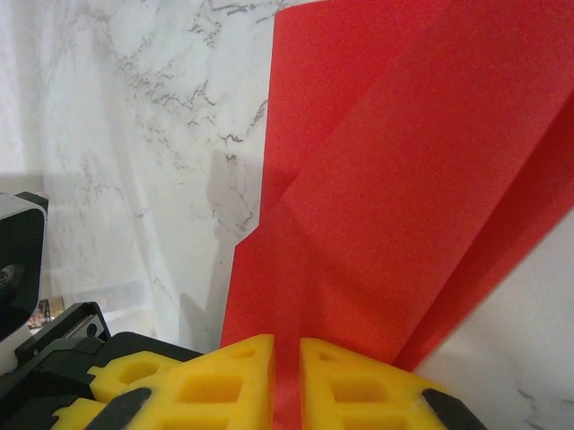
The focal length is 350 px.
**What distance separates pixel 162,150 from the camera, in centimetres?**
17.2 cm

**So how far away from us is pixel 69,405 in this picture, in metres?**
0.106 m

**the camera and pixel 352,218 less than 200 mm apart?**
yes

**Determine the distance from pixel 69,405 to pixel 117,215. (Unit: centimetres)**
15.4 cm

